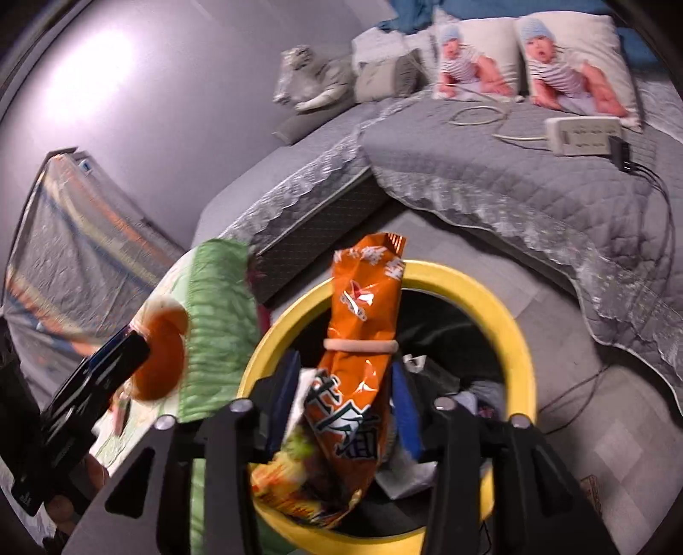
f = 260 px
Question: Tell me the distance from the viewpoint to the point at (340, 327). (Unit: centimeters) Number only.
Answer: 10.9

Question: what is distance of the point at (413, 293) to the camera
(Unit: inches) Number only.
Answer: 9.4

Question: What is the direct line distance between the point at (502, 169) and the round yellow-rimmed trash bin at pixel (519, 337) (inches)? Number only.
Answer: 17.5

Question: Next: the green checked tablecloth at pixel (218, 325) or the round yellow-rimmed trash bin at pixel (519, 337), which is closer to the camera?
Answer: round yellow-rimmed trash bin

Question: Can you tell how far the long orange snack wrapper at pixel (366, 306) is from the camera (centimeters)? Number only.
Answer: 10.7

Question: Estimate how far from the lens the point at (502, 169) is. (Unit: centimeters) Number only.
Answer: 41.9

